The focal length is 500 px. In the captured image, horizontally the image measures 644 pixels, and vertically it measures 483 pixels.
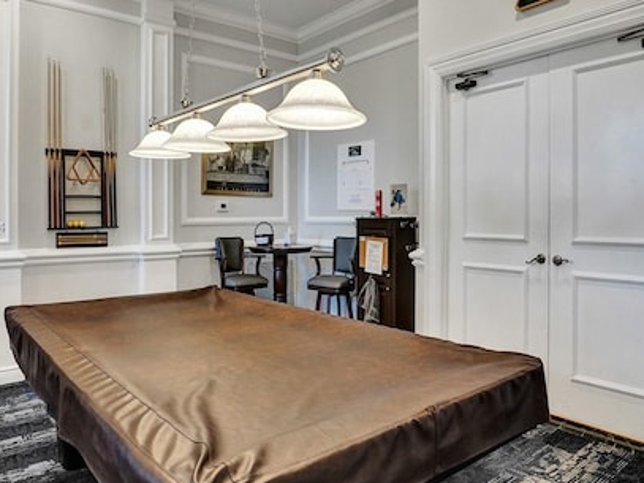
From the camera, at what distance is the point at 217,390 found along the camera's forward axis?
55.5 inches

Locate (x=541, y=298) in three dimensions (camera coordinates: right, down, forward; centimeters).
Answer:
(137, 35, 315)

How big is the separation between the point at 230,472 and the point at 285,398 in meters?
0.44

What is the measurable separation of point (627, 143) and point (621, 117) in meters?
0.15

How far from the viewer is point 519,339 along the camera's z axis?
3273 millimetres

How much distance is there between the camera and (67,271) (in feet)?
13.3

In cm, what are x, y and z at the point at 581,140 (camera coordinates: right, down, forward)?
(151, -59, 293)

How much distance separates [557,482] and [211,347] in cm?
175

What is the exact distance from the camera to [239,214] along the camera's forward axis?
535 cm

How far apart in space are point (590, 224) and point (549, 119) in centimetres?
68

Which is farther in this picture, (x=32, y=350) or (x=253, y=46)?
(x=253, y=46)

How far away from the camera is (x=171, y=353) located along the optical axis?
5.86ft

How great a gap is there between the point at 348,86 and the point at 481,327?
2.89 metres

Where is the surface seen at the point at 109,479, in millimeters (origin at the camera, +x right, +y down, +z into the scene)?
(-478, 532, 1121)

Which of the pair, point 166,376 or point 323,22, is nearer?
point 166,376

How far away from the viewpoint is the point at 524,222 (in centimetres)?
322

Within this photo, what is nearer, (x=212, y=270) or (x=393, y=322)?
(x=393, y=322)

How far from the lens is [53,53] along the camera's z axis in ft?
12.9

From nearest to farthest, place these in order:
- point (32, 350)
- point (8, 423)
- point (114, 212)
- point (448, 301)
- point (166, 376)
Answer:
point (166, 376) < point (32, 350) < point (8, 423) < point (448, 301) < point (114, 212)

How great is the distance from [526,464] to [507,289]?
1135mm

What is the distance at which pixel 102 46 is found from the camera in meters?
4.19

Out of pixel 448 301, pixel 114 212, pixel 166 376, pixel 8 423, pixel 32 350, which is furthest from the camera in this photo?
pixel 114 212

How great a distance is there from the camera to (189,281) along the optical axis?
16.0ft
